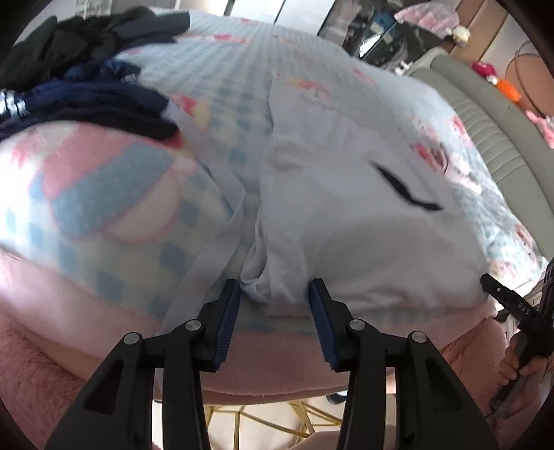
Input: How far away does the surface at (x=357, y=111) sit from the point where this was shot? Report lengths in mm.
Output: ~363 mm
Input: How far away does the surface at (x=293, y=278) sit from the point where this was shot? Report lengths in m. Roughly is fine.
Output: ~0.11 m
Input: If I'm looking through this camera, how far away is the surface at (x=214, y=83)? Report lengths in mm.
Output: ~228 mm
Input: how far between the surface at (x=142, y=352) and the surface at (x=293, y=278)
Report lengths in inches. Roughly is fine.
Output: ~3 in
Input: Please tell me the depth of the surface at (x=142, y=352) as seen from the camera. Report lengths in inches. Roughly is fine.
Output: ~2 in
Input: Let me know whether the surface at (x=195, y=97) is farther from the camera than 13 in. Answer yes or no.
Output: No
